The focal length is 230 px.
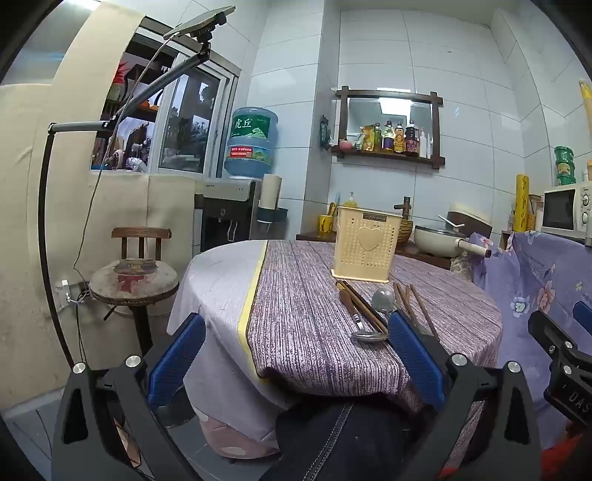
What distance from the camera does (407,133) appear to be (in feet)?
3.823

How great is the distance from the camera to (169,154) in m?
0.957

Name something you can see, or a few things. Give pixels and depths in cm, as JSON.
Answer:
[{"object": "round stool-chair", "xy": [135, 278], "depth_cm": 56.3}]

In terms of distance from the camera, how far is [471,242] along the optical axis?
0.829 metres

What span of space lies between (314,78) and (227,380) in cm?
145.2

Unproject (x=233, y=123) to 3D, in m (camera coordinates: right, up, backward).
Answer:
(-0.338, 0.666, -1.049)

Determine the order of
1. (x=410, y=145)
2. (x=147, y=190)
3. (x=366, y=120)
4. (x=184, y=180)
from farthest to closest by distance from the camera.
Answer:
(x=366, y=120) > (x=410, y=145) > (x=184, y=180) > (x=147, y=190)

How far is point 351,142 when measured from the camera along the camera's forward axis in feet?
4.428

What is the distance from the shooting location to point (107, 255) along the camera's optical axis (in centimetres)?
69.0

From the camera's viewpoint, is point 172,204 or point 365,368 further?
point 172,204

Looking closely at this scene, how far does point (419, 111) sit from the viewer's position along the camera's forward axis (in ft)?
3.874

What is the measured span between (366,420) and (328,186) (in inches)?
57.43

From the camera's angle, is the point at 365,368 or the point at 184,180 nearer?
the point at 365,368

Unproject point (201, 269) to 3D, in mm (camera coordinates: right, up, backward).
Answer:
(-193, -43, -431)

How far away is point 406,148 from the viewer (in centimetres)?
117.7

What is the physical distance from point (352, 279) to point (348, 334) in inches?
9.27

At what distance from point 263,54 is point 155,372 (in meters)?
1.829

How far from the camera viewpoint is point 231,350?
247 millimetres
